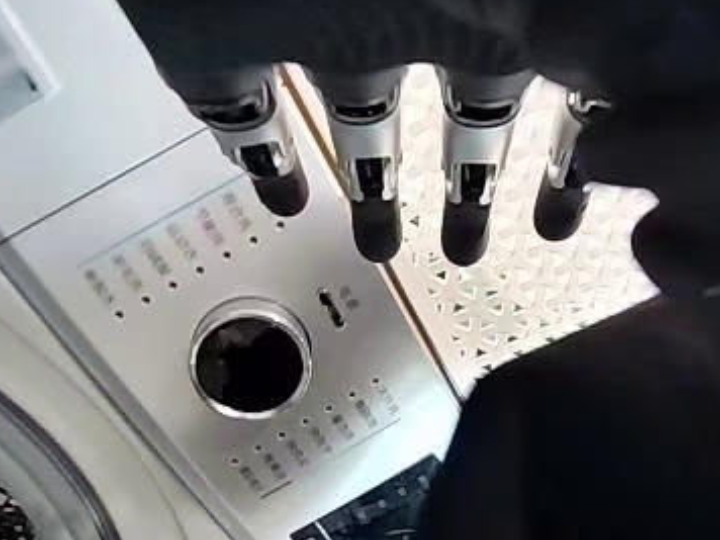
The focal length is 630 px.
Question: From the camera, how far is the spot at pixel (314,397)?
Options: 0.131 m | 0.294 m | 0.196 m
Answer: 0.294 m

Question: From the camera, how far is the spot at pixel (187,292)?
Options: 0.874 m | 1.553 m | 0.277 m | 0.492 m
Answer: 0.277 m

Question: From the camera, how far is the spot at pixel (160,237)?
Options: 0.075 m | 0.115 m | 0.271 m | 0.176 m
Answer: 0.271 m

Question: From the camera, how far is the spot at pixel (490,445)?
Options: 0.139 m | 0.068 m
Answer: 0.139 m

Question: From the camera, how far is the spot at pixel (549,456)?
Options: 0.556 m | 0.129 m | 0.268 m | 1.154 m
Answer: 0.129 m

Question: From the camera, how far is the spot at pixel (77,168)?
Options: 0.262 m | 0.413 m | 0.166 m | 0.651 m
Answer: 0.262 m

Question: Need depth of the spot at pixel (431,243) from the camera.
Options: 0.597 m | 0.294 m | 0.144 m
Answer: 0.294 m

